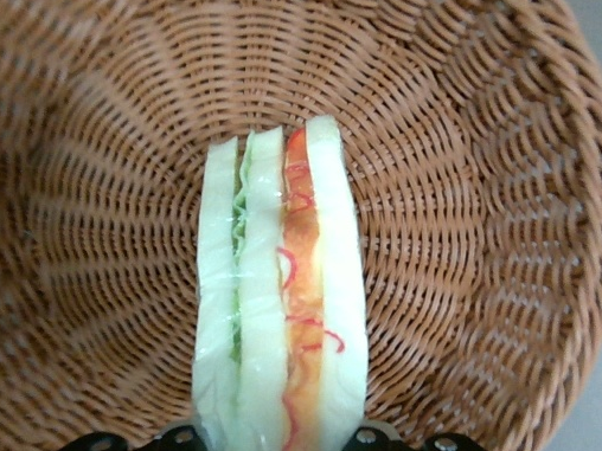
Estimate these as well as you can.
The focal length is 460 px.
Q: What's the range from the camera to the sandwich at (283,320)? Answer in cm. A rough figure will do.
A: That's 12 cm.
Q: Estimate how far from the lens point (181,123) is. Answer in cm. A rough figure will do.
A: 21 cm from the camera.
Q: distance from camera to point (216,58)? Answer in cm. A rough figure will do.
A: It's about 21 cm away.
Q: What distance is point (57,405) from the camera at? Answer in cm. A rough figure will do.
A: Estimated at 21 cm.
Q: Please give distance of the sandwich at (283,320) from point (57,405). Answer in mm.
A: Around 154 mm.
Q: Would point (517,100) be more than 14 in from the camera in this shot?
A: No
